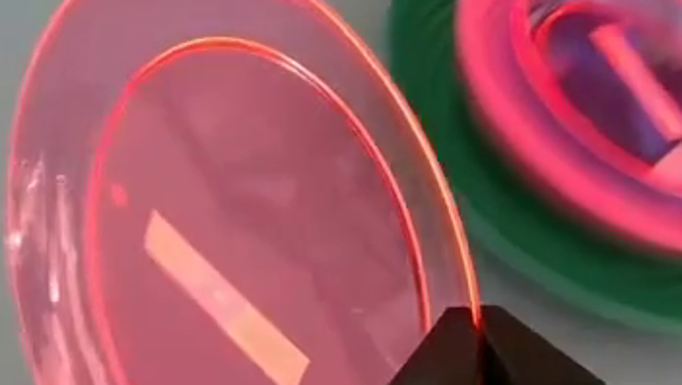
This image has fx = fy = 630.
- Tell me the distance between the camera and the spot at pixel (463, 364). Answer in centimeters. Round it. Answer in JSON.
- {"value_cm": 8}
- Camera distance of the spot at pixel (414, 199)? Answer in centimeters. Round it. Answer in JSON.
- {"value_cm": 12}
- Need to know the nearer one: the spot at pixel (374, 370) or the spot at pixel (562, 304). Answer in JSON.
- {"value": "spot at pixel (374, 370)"}
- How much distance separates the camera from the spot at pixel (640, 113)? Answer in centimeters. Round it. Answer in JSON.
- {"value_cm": 30}
